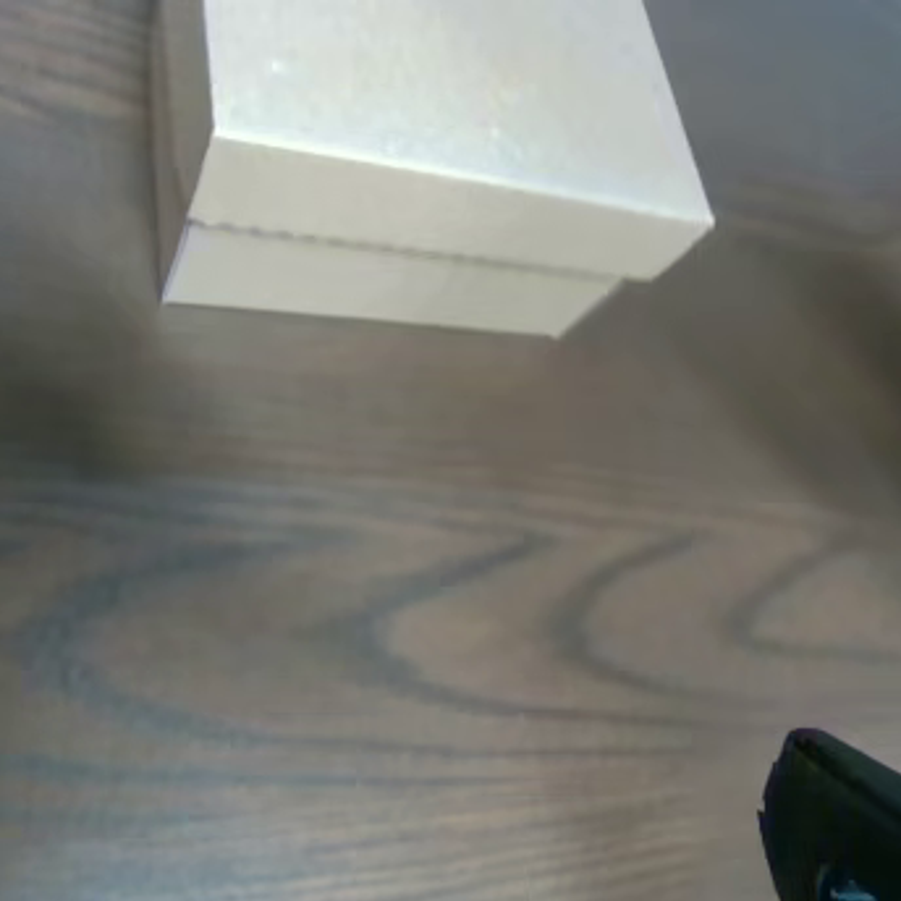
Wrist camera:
Approach-axis distance from fingertips to the box at <422, 153>, please. Give it in centimetres. 22.3 cm
in my own camera frame should I move up or down so I'm pointing straight at the box at <422, 153> up
Left or right: which way must the jaws travel to line up with the box at <422, 153>? right
